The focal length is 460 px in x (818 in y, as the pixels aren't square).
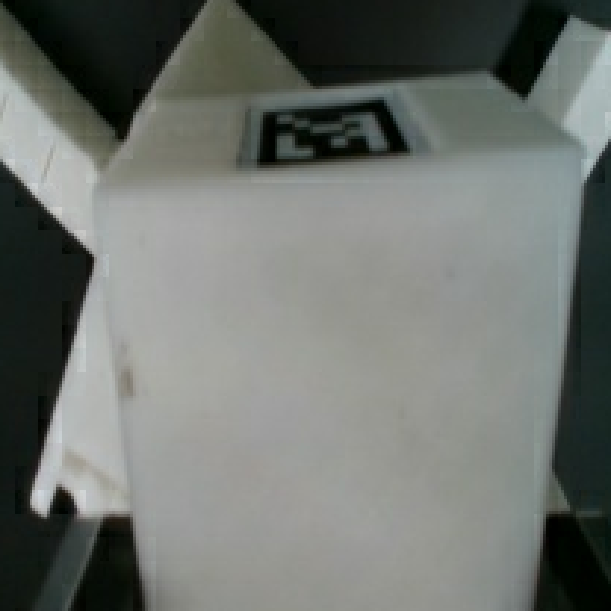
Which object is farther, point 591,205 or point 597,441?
point 597,441

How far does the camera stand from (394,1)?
0.693 feet

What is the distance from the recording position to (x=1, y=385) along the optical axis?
24.6 cm

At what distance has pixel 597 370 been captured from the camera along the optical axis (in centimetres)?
26.8

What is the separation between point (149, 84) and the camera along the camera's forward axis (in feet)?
0.700

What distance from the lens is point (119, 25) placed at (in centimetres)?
20.6

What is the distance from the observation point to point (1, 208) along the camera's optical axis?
22.3 cm

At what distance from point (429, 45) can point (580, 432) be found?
164mm

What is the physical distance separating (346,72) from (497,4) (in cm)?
7.0

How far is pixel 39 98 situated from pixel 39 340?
86mm

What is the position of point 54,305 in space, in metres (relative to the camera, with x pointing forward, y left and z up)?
(0.237, 0.127, 0.000)

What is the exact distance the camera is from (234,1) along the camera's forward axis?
18.9 cm

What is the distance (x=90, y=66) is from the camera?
210 mm

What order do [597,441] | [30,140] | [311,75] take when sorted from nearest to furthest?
[30,140] → [311,75] → [597,441]

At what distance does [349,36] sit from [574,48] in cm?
9.9

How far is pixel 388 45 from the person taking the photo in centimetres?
21.6

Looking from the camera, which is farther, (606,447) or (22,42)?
(606,447)

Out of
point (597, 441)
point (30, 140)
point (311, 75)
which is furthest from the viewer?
point (597, 441)

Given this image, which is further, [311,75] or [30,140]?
[311,75]

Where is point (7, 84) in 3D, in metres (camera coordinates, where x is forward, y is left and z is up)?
(0.180, 0.115, 0.048)

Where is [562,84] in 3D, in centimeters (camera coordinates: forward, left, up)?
(20.6, -11.3, 5.5)

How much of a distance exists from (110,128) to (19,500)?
0.462 feet

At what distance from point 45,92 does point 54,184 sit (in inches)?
0.82
